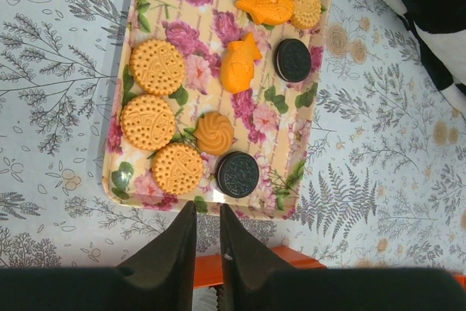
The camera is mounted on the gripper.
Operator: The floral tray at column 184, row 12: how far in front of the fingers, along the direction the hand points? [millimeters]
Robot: 219 mm
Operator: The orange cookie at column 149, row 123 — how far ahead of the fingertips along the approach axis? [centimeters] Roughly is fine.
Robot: 13 cm
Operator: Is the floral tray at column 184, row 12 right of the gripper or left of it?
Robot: Left
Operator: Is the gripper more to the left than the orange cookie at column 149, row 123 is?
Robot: No
